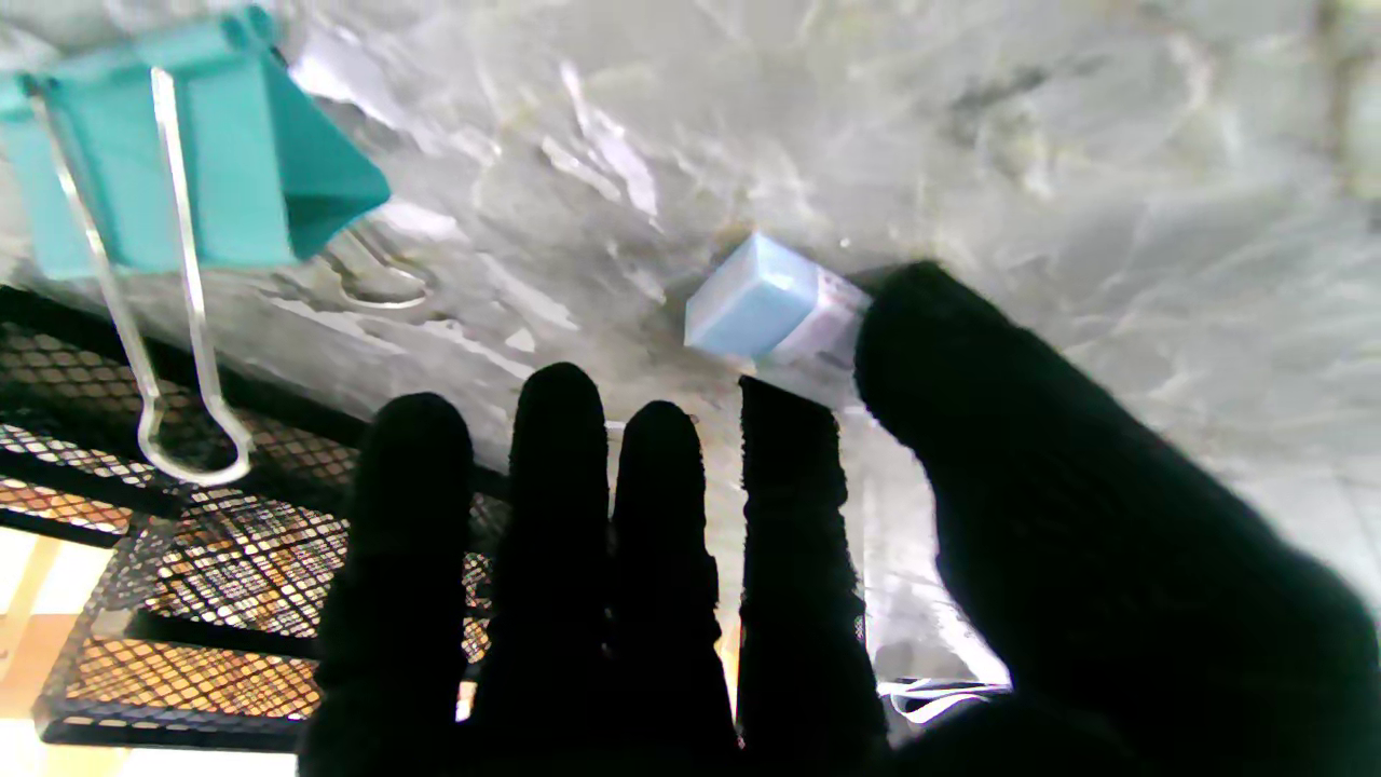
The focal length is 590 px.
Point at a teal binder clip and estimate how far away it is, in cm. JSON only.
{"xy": [189, 171], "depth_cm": 7.2}
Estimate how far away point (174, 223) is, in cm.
7.4
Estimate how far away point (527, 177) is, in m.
0.087
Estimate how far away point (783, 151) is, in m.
0.078
